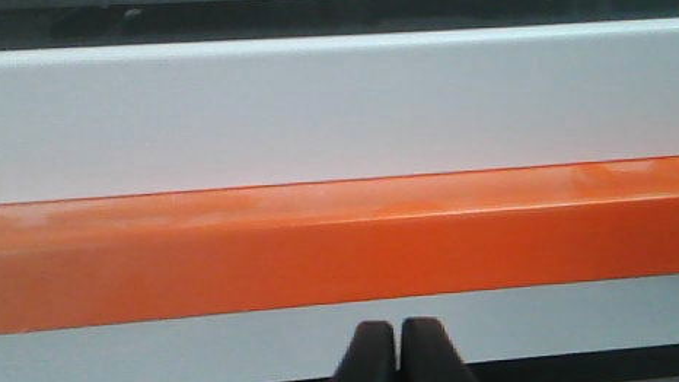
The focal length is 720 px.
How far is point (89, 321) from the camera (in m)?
0.168
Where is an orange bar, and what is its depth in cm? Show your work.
Pixel: (414, 235)
Edges: (408, 176), (417, 294)
Size in the image = sqrt((417 - 408)^2 + (294 - 176)^2) = 118 px
Real size ≈ 3.0 cm
Distance = focal length * real size / size in the image = 720 * 3.0 / 118 = 18.3 cm
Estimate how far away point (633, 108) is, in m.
0.186
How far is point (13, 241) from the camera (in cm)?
16.4
